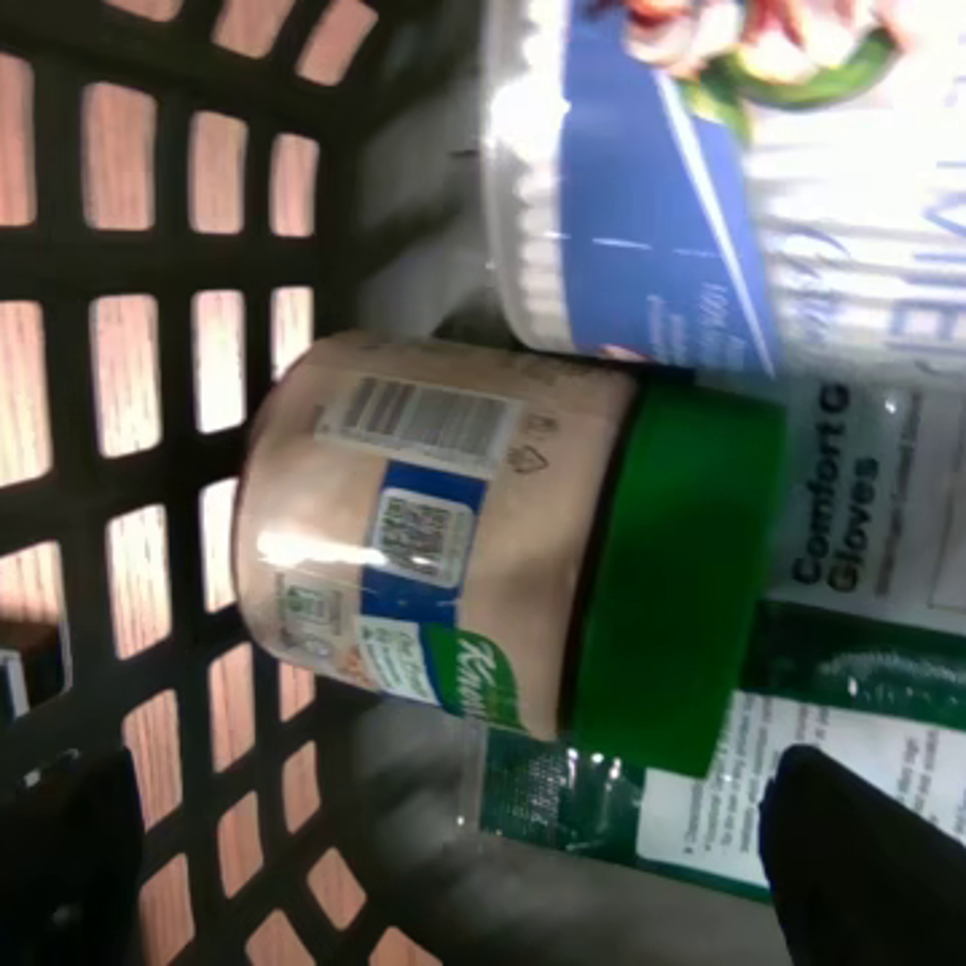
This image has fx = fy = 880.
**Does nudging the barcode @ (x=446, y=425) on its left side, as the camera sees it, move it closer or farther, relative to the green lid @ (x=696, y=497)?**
closer

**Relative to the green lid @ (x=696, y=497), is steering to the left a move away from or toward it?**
away from

